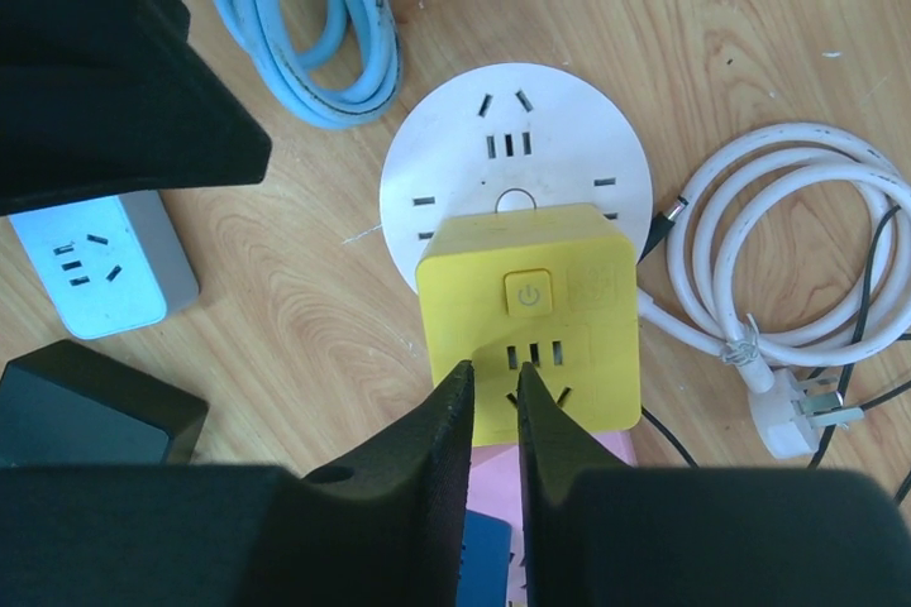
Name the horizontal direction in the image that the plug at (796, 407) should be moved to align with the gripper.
Left.
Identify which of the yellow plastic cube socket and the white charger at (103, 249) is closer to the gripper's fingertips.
The yellow plastic cube socket.
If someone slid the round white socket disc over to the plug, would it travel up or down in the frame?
Down.
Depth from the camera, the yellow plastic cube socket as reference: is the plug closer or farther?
Farther.
